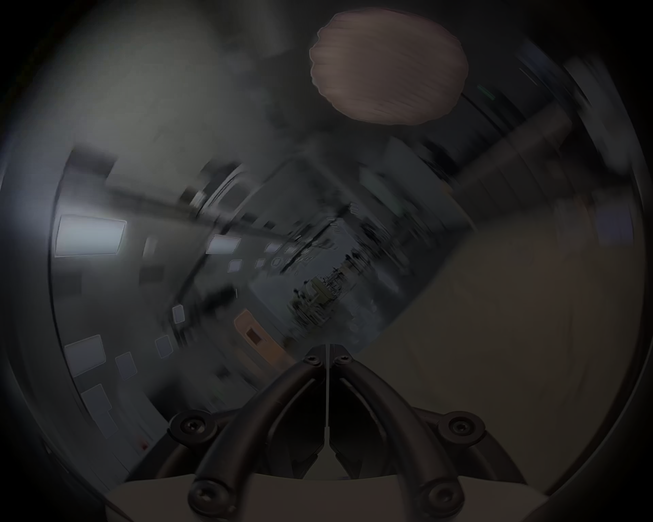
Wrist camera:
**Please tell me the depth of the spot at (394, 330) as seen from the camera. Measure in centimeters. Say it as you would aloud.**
one hundred two centimetres

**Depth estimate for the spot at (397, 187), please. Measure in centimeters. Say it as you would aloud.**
three hundred eighty centimetres

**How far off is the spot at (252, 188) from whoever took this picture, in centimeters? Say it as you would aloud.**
three hundred fifty-seven centimetres

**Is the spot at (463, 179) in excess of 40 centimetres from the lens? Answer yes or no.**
yes

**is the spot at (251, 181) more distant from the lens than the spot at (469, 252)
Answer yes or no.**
yes

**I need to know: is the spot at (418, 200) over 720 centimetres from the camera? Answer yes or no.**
no

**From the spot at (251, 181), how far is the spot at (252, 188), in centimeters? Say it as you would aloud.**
twenty centimetres

